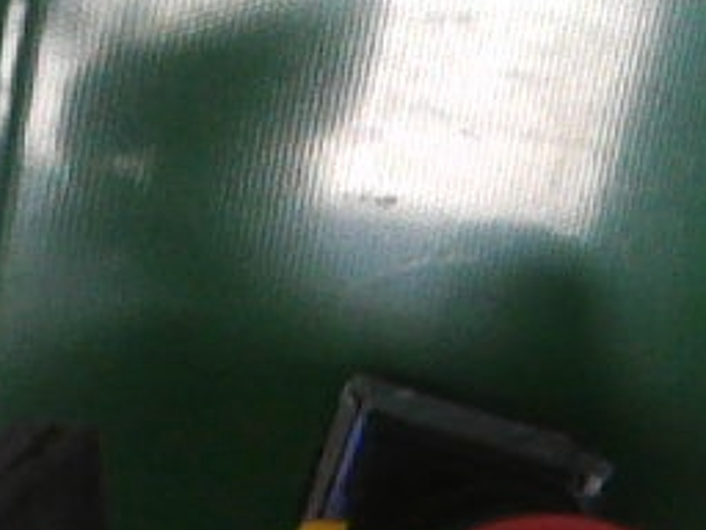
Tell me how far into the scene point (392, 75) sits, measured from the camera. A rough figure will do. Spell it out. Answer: Eighteen centimetres
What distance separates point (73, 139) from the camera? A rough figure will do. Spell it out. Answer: Eighteen centimetres
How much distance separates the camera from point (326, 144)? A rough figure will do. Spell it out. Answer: Eighteen centimetres
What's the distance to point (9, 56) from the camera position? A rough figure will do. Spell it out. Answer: Eighteen centimetres
